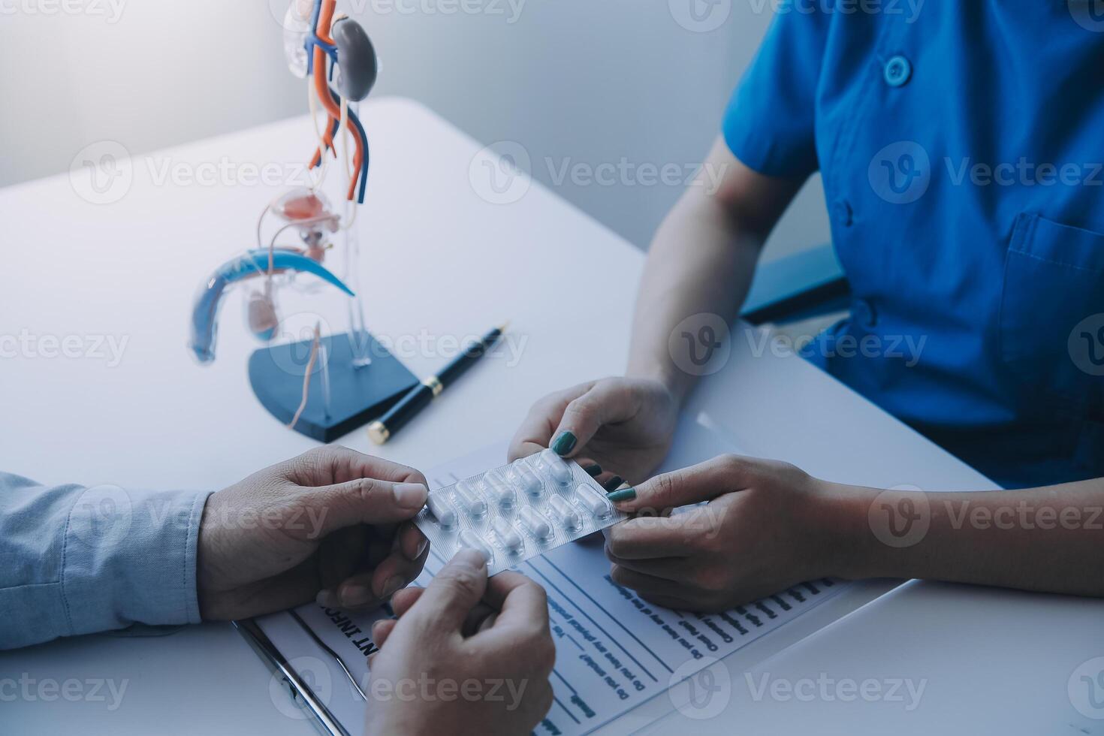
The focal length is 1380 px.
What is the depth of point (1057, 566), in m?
0.806
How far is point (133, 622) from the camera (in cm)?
78.4
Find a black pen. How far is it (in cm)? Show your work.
Pixel: (431, 388)
Edge pixels: (370, 438), (508, 324)
Apparent size = sqrt((508 - 370)**2 + (438 - 324)**2) = 179 px
Real size ~ 12.2 cm
Distance = focal length * real size / apparent size = 1380 * 12.2 / 179 = 94.1 cm
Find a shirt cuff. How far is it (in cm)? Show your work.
Pixel: (131, 559)
Edge pixels: (70, 631), (188, 491)
Apparent size = sqrt((188 - 70)**2 + (631 - 491)**2) = 183 px
Real size ~ 10.3 cm
Distance = focal length * real size / apparent size = 1380 * 10.3 / 183 = 77.7 cm
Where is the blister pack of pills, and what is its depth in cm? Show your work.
Pixel: (518, 510)
Edge pixels: (418, 528), (604, 496)
Apparent size = sqrt((604 - 418)**2 + (528 - 496)**2) = 189 px
Real size ~ 10.8 cm
Distance = focal length * real size / apparent size = 1380 * 10.8 / 189 = 78.9 cm
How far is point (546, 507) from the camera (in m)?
0.794
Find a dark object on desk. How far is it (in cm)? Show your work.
Pixel: (345, 384)
Edge pixels: (249, 382), (417, 384)
Apparent size = sqrt((417 - 249)**2 + (384 - 382)**2) = 168 px
Real size ~ 11.5 cm
Distance = focal length * real size / apparent size = 1380 * 11.5 / 168 = 94.5 cm
